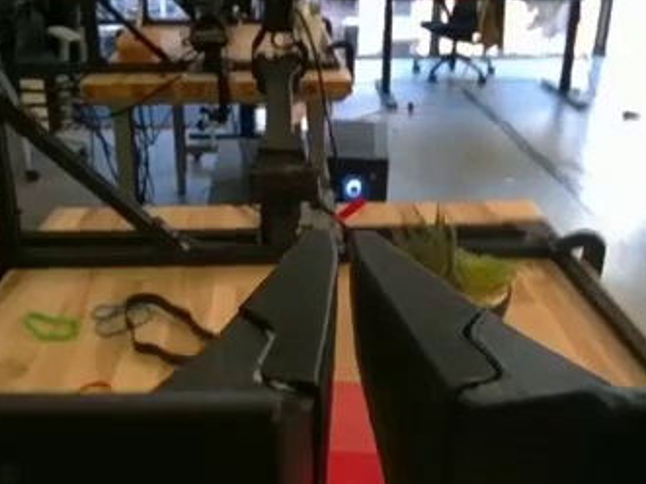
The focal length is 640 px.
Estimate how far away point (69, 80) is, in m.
1.834
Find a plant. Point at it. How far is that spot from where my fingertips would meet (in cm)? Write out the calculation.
Where the fingertips would meet: pixel (357, 265), depth ~ 10.9 cm
Plant: pixel (479, 276), depth ~ 67.2 cm
Forward = object depth - fingertip depth = 67.2 - 10.9 = 56.3 cm
Right of the fingertips ~ 18.3 cm
Down from the fingertips ~ 10.8 cm
Straight-line distance = sqrt(forward**2 + right**2 + down**2) = sqrt(56.3**2 + 18.3**2 + 10.8**2) = 60.2 cm
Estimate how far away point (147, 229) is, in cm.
83.5
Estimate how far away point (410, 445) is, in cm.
7.6
